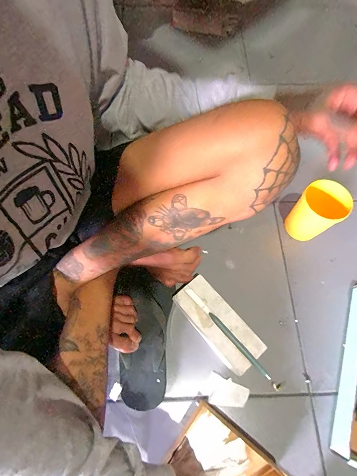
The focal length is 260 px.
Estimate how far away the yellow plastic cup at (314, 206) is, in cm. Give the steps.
Opposite edges: (284, 228), (348, 190)
Physical span ≈ 15.7 cm
Apparent span = sqrt((348 - 284)^2 + (228 - 190)^2) = 74 px
Distance = focal length * physical span / apparent span = 260 * 15.7 / 74 = 55.2 cm
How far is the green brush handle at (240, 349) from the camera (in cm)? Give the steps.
Opposite edges: (209, 313), (271, 381)
Physical span ≈ 16.7 cm
Apparent span = sqrt((271 - 209)^2 + (381 - 313)^2) = 92 px
Distance = focal length * physical span / apparent span = 260 * 16.7 / 92 = 47.2 cm
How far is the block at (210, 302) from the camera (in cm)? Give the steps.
Opposite edges: (178, 288), (250, 367)
Physical span ≈ 20.6 cm
Apparent span = sqrt((250 - 178)^2 + (367 - 288)^2) = 107 px
Distance = focal length * physical span / apparent span = 260 * 20.6 / 107 = 50.1 cm
